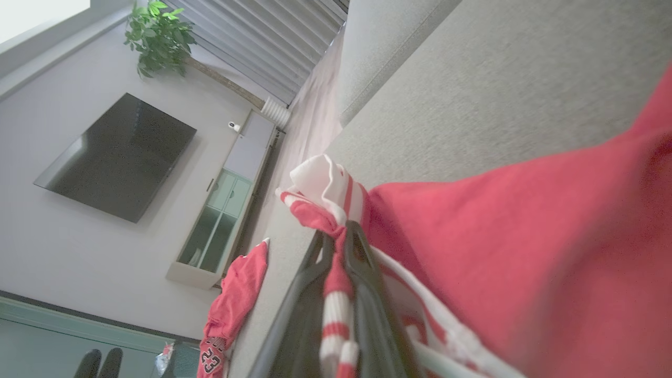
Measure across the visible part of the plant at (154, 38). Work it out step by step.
Physical size ~ 73.9 cm
Edge pixels: (124, 41), (192, 36)
Size in the image = sqrt((192 - 124)**2 + (41 - 36)**2) = 68 px
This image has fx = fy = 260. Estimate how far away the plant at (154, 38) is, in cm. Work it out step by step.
Distance = focal length * physical size / size in the image = 260 * 73.9 / 68 = 282.6 cm
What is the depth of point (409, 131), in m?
0.237
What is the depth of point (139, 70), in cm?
277.7
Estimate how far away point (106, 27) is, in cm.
270.0
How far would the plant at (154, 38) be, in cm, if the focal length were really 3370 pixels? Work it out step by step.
Distance = focal length * physical size / size in the image = 3370 * 73.9 / 68 = 3662.4 cm
